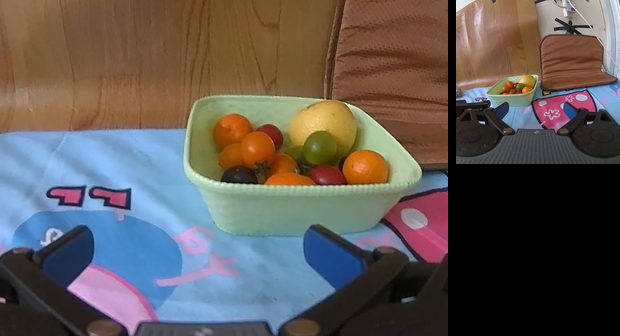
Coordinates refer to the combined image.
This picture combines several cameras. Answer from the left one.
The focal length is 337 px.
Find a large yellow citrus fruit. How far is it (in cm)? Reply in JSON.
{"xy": [323, 122], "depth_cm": 28.1}
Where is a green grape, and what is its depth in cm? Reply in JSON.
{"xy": [320, 147], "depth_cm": 26.2}
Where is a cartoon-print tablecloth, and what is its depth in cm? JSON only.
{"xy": [127, 166], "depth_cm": 31.3}
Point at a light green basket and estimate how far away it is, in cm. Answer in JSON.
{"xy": [293, 210], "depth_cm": 20.4}
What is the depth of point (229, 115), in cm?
32.3
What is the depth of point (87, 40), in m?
0.380
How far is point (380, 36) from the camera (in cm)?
38.6
